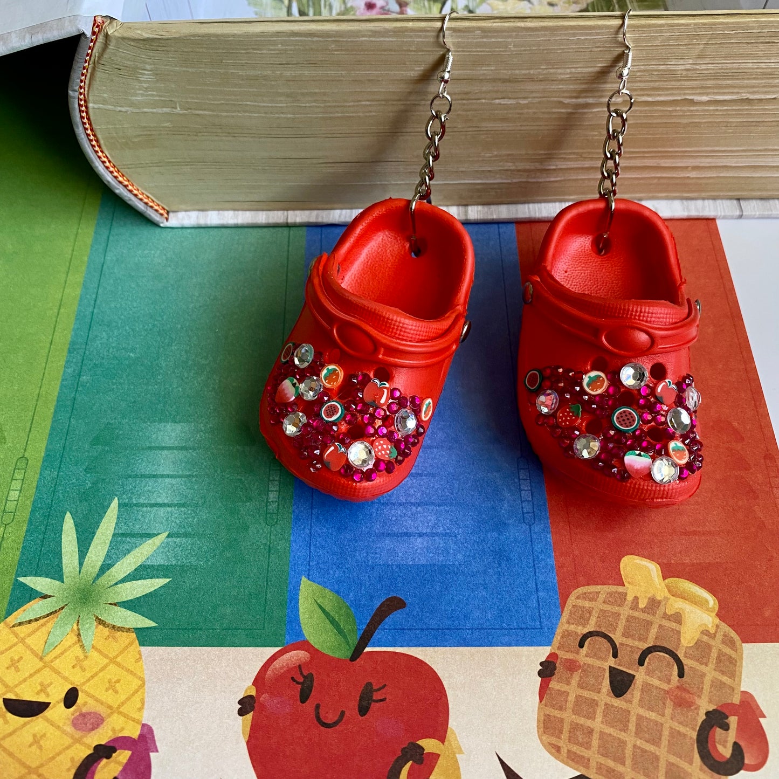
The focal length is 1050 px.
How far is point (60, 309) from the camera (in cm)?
24.8
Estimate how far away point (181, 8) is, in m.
0.251
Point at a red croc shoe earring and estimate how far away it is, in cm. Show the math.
Pixel: (611, 342)
Endpoints: (619, 502), (626, 15)
Span in pixels = √((626 − 619)² + (502 − 15)²) = 487 px
True span ≈ 9.9 cm
Distance from the camera = focal length × true span ÷ span in pixels = 1050 × 9.9 ÷ 487 = 21.3 cm
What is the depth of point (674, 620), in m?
0.209
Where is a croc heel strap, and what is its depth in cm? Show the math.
Pixel: (613, 327)
Endpoints: (526, 304), (694, 341)
Span in pixels = √((694 − 526)² + (341 − 304)²) = 172 px
True span ≈ 3.5 cm
Distance from the camera = focal length × true span ÷ span in pixels = 1050 × 3.5 ÷ 172 = 21.4 cm
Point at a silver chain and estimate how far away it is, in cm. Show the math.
Pixel: (615, 136)
Endpoints: (601, 253), (629, 12)
Span in pixels = √((629 − 601)² + (253 − 12)²) = 243 px
True span ≈ 5.2 cm
Distance from the camera = focal length × true span ÷ span in pixels = 1050 × 5.2 ÷ 243 = 22.5 cm
